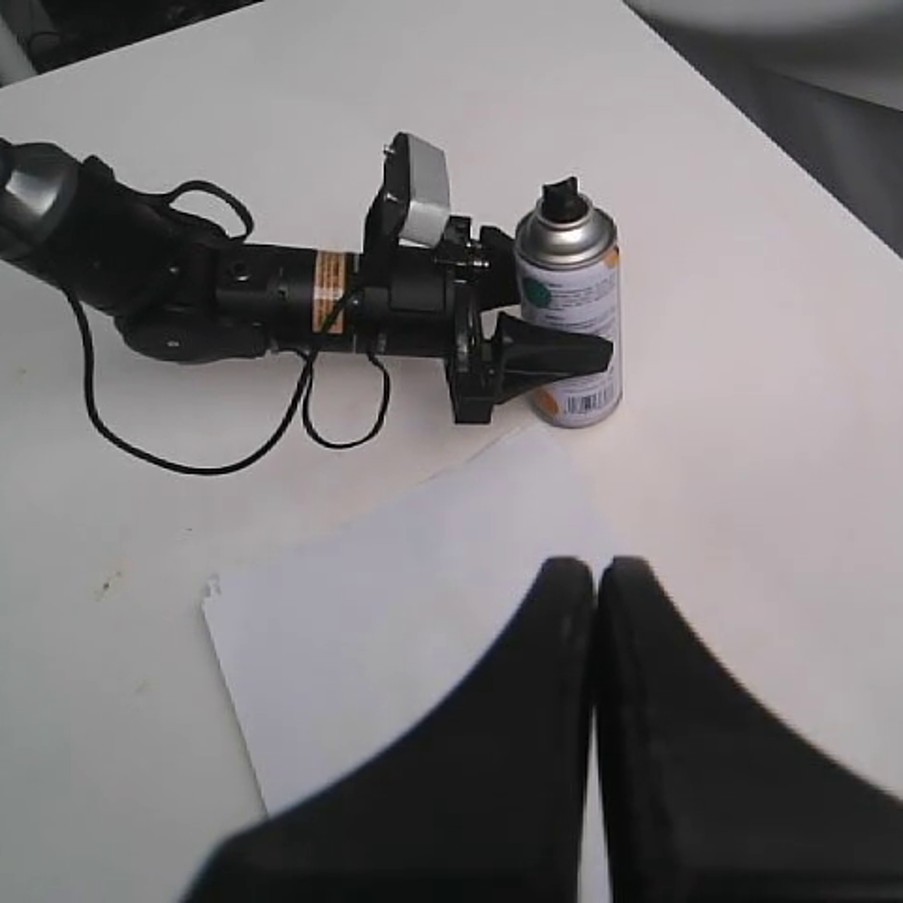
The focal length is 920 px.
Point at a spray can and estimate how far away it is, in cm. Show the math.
Location: (569, 258)
Edges: (521, 304), (619, 300)
Size in the image = √((619 − 521)² + (304 − 300)²) = 98 px
True size ≈ 5.4 cm
Depth = focal length × true size ÷ size in the image = 920 × 5.4 ÷ 98 = 50.7 cm
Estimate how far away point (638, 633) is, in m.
0.10
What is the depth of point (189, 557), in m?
0.56
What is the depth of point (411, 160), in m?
0.47
